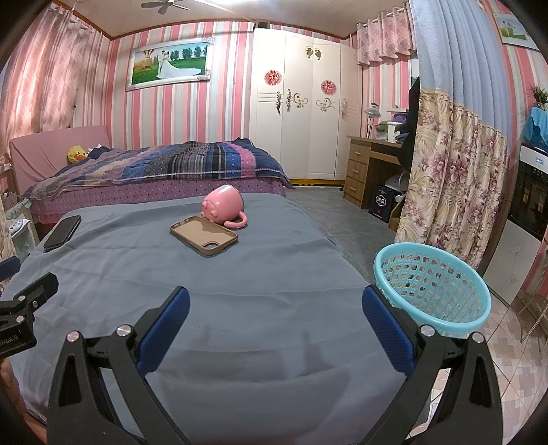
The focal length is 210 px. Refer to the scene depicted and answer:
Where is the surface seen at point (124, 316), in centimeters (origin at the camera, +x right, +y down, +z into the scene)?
(-18.9, 11.5, 19.6)

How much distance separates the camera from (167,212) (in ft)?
1.490

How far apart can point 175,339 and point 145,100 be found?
3.375 meters

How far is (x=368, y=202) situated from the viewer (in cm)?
205.9

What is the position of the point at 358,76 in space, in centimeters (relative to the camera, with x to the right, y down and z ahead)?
(120.7, -212.2, 229.6)

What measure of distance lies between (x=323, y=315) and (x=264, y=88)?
260.9 cm

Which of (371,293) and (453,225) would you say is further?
(453,225)

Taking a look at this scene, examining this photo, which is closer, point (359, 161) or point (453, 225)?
point (453, 225)

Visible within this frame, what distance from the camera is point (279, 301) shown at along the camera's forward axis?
254mm

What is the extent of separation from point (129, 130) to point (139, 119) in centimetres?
22.9

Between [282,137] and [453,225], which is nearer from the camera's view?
[453,225]

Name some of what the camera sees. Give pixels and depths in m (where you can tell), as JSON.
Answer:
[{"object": "pink mug", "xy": [222, 207], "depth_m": 0.417}, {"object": "tan phone case", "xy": [203, 236], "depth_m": 0.386}, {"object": "floral curtain", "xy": [455, 164]}, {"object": "white wardrobe", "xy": [301, 102], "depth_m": 2.328}, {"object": "grey cloth", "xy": [239, 291], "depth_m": 0.265}, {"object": "tiled floor", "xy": [513, 359]}]

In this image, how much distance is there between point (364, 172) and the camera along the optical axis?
1.970m

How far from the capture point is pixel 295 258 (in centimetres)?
33.6

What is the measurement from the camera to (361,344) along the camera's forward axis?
192 millimetres

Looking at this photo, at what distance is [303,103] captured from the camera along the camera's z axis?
2.338 m

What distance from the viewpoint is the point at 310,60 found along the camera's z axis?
6.887ft

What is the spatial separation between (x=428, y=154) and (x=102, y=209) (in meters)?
1.126
